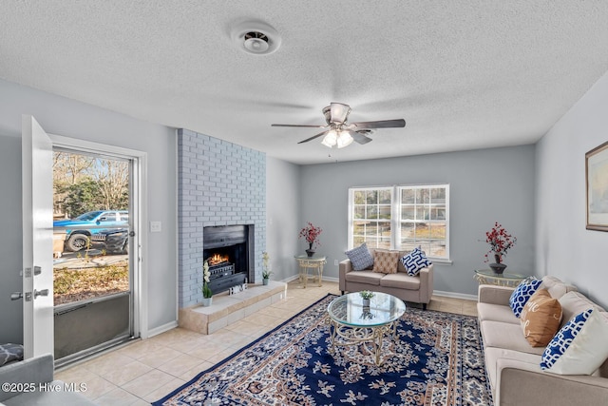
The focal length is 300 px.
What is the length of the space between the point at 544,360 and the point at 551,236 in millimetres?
2502

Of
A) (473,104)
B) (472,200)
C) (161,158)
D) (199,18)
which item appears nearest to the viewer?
(199,18)

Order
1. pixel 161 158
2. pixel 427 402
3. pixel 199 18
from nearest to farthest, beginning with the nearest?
pixel 199 18 < pixel 427 402 < pixel 161 158

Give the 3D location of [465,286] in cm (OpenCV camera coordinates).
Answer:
(269, 139, 493)

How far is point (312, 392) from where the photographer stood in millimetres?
2369

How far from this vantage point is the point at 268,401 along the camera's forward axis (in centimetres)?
226

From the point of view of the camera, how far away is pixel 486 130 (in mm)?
3787

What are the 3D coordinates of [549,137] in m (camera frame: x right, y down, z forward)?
(3.08, -0.82, 3.73)

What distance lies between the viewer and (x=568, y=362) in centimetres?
169

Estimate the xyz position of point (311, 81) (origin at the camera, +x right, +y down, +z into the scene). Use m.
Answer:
(0.06, -0.96, 2.34)

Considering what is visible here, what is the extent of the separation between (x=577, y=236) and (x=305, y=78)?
114 inches

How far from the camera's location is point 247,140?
4.32m

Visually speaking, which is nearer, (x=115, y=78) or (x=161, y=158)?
(x=115, y=78)

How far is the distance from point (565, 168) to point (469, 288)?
8.26 ft

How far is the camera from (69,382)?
251 centimetres

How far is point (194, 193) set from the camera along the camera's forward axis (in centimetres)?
390

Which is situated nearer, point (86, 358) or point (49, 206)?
point (49, 206)

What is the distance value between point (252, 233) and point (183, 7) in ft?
12.5

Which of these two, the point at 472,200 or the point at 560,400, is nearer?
the point at 560,400

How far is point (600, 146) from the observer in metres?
2.28

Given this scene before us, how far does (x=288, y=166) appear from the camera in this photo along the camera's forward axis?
20.3 ft

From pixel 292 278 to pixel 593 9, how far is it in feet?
18.6

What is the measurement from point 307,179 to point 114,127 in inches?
157
